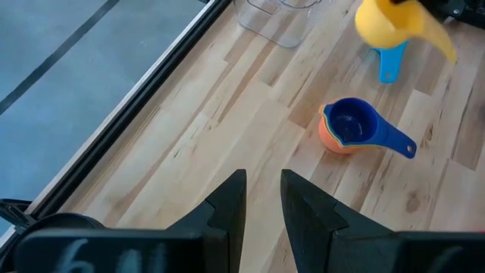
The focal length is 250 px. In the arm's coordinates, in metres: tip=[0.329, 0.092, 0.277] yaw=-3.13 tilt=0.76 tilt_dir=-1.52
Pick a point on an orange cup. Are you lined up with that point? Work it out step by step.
Orange cup: pixel (331, 143)
Where the gripper would land, going straight down: (259, 227)
Gap right in the picture ≈ 0.115 m
Gap up in the picture ≈ 0.121 m
Picture right, in the arm's axes = (cos(yaw), sin(yaw)) = (cos(-3.13), sin(-3.13)) = (-1.000, -0.012)
Picture up, in the arm's axes = (-sin(yaw), cos(yaw)) = (0.012, -1.000)
Move = gap right × picture right + gap up × picture up = 0.115 × (-1.000, -0.012) + 0.121 × (0.012, -1.000) = (-0.114, -0.122) m
Goal = tip + move = (0.329, 0.092) + (-0.114, -0.122) = (0.215, -0.030) m
Length of the move = √((-0.114)² + (-0.122)²) = 0.167 m
Lined up (within 0.02 m)? 0.167 ≥ 0.02, so no
